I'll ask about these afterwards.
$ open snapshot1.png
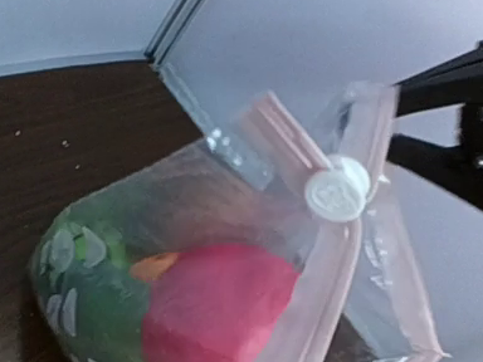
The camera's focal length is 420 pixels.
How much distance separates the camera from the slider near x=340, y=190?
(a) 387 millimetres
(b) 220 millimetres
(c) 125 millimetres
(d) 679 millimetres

c

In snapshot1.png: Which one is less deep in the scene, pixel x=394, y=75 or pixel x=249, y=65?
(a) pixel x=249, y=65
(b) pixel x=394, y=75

b

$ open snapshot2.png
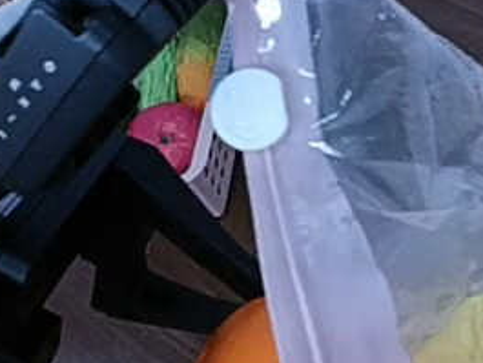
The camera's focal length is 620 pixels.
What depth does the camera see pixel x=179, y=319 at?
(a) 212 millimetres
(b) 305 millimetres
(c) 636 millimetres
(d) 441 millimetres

a

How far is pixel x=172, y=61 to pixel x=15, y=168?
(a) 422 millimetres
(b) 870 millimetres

a

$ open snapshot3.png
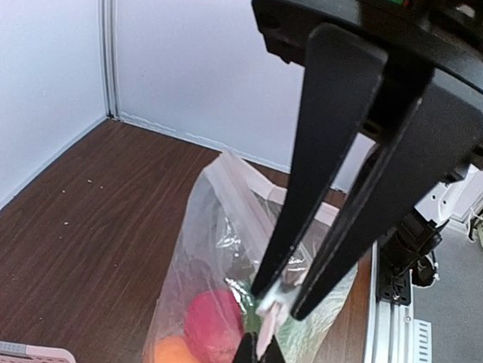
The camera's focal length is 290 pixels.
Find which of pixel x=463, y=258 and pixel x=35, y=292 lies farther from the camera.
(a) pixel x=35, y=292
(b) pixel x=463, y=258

b

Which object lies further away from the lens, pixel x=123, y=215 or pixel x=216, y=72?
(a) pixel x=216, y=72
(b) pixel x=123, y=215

a

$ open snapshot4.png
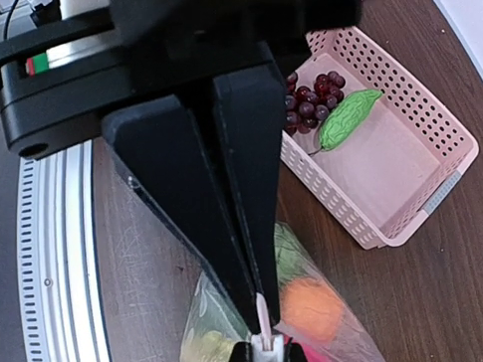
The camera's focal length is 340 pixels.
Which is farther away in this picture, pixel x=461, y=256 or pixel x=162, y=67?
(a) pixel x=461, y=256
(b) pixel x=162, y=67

a

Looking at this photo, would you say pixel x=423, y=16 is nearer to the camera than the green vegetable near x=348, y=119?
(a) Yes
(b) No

b

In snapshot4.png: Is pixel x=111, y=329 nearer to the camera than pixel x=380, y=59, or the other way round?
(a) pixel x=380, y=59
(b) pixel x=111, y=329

b

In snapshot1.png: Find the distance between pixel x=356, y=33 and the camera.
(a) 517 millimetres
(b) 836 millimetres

a

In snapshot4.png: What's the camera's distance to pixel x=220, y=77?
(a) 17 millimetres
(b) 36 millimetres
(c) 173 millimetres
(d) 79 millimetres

d

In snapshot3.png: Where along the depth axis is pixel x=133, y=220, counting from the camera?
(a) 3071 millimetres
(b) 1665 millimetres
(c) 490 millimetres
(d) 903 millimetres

c

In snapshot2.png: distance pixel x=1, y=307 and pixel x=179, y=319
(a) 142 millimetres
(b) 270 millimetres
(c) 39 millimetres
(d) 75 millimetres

d

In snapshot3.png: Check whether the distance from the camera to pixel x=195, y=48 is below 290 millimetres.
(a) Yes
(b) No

b

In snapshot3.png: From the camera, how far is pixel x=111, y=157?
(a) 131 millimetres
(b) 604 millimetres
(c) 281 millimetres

b

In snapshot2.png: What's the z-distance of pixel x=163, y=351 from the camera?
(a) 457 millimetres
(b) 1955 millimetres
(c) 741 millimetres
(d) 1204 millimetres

a

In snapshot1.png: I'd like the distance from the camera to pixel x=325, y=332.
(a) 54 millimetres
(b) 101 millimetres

b

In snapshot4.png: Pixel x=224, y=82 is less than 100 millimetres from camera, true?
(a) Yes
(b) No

a

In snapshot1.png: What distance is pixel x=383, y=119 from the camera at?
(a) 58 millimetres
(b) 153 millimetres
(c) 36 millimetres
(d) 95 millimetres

b

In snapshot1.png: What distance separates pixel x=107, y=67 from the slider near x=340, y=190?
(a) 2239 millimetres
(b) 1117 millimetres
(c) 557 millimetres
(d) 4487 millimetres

c

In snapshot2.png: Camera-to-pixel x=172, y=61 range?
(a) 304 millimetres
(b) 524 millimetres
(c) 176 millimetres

b

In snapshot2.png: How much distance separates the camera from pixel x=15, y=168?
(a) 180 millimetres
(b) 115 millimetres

b

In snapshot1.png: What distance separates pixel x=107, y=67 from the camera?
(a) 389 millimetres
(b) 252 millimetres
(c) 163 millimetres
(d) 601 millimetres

d

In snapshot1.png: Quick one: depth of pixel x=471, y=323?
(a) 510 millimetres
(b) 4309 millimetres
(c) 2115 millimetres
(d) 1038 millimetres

a

